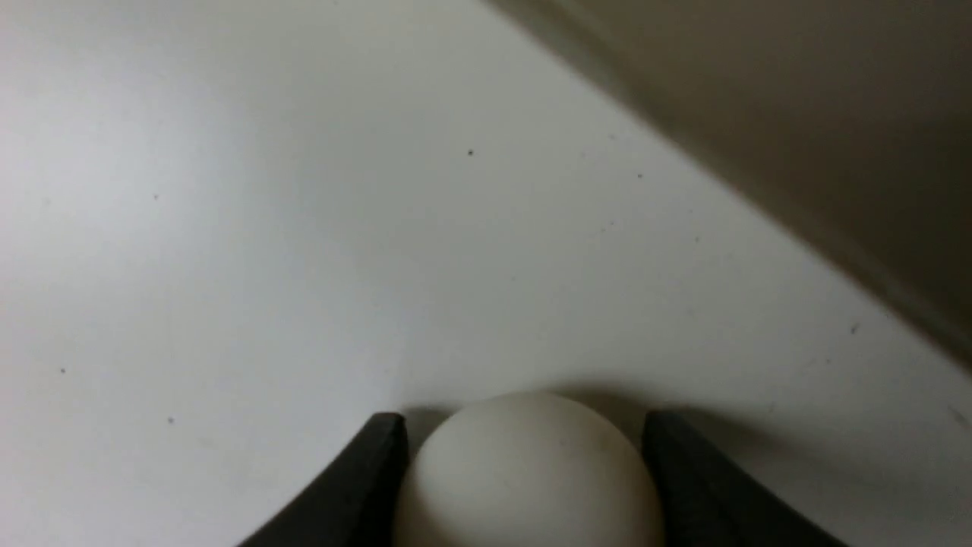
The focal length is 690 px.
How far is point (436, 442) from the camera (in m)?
0.099
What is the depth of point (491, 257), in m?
0.114
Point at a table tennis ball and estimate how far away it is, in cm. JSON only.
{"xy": [528, 477], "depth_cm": 9.0}
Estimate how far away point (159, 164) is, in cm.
11.6
